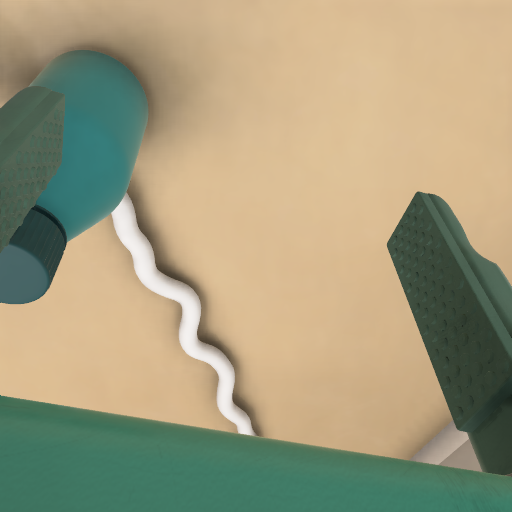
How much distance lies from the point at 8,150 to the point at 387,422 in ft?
1.78

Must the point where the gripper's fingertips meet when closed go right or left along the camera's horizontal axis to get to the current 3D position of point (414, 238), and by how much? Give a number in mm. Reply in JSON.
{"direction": "right", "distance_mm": 51}

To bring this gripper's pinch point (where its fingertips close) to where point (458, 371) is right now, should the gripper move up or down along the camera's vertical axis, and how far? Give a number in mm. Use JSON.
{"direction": "down", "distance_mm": 50}

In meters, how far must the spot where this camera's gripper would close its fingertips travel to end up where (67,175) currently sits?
0.10

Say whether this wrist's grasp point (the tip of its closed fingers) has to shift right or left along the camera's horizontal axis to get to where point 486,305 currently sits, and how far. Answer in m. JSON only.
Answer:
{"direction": "right", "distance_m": 0.056}

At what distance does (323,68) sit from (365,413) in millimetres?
392

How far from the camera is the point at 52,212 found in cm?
19.2

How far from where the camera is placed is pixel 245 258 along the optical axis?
38.4 cm

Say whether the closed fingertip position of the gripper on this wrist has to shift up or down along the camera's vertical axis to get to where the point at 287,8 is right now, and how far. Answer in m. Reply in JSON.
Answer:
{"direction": "up", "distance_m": 0.115}

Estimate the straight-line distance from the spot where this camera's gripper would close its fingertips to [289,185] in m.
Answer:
0.20

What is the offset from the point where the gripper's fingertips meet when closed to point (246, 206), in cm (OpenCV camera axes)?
(-0.3, -1.3, 20.8)

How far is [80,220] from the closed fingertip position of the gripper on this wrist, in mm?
97

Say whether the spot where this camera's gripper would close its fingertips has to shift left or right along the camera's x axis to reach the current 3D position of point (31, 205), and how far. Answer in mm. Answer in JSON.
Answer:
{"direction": "left", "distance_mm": 52}

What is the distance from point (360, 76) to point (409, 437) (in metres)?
0.45

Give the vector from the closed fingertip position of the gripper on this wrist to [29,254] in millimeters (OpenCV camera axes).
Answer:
(-76, 23, 25)

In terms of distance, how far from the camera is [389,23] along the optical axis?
0.28 meters

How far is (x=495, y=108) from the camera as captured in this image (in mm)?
312

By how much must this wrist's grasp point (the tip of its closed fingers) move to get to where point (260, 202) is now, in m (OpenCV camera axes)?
(0.007, -0.016, 0.206)

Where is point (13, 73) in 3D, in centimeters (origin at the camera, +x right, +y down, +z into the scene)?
(-14.4, -10.8, 28.4)

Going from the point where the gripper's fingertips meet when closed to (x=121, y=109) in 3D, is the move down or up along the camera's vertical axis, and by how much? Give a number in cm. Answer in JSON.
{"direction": "up", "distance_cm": 5.2}
